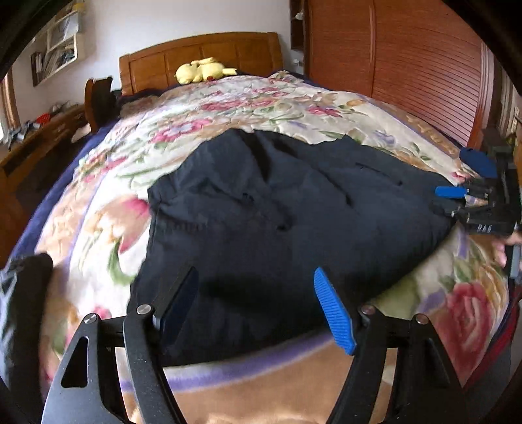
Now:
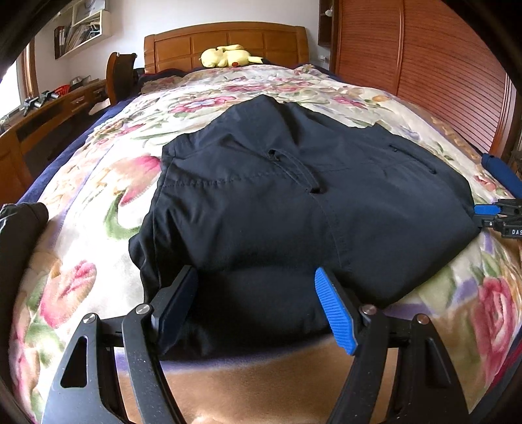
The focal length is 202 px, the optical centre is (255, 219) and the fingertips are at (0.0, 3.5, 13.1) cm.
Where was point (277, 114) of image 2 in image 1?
[247, 150]
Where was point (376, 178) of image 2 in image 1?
[339, 205]
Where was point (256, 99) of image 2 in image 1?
[226, 134]
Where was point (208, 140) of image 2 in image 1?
[187, 182]
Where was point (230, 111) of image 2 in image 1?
[203, 152]
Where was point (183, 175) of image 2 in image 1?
[169, 221]
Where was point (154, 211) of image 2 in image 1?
[150, 258]
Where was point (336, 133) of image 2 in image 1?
[303, 162]
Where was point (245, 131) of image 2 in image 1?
[218, 173]
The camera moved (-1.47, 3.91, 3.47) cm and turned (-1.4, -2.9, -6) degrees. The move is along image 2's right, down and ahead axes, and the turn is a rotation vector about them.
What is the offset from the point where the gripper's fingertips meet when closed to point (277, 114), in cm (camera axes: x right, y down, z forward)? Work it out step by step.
In image 1: (247, 150)
Lens distortion: too large to triangulate
Estimated depth ≈ 25.6 cm
Right of the camera ≈ 3.1 cm
Down from the camera ≈ -14.8 cm
From the fingertips = (right, down, depth) - fingertips = (3.1, -14.8, 25.6) - (0.0, 3.5, 13.1) = (3.1, -18.3, 12.5) cm
Would closing now pinch that exact spot? no
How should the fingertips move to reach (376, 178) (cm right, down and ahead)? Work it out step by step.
In image 1: (339, 205)
Lens distortion: too large to triangulate
Estimated depth ≈ 17.7 cm
Right of the camera ≈ 12.4 cm
Down from the camera ≈ -4.3 cm
From the fingertips = (right, down, depth) - fingertips = (12.4, -4.3, 17.7) - (0.0, 3.5, 13.1) = (12.4, -7.8, 4.6) cm
Would closing now pinch that exact spot? no
